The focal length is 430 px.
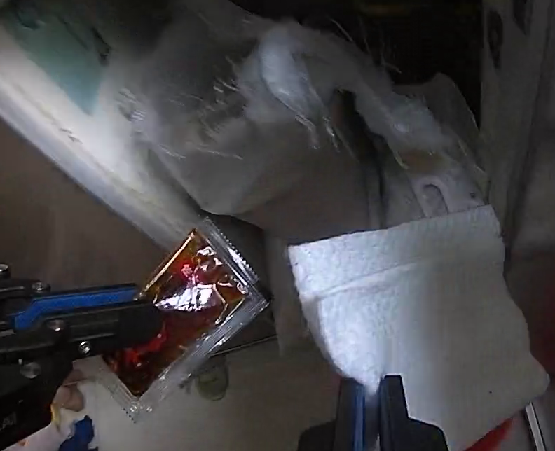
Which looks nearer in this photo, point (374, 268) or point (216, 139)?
point (374, 268)

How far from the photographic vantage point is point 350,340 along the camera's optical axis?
0.122 meters

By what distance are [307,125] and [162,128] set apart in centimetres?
12.6

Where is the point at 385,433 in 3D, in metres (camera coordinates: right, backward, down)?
(0.024, -0.089, 0.048)

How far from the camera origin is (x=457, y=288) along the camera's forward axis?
13.8 cm

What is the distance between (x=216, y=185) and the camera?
0.364 meters

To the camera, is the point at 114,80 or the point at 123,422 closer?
the point at 114,80

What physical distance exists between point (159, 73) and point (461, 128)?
0.945 ft

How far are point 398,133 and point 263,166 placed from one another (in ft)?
0.411

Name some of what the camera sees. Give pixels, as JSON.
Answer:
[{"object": "sauce packet", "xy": [197, 305]}]

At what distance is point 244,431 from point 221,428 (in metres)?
0.051

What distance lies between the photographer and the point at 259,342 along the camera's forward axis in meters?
0.781

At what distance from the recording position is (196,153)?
1.014 feet

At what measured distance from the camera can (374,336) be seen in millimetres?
124

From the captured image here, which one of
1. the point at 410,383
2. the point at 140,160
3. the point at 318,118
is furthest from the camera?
the point at 140,160

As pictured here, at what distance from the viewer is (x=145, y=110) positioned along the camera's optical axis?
0.340 metres

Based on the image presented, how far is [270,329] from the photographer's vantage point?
756mm

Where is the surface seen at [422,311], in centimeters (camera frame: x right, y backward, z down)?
(4.6, -13.2, 2.8)
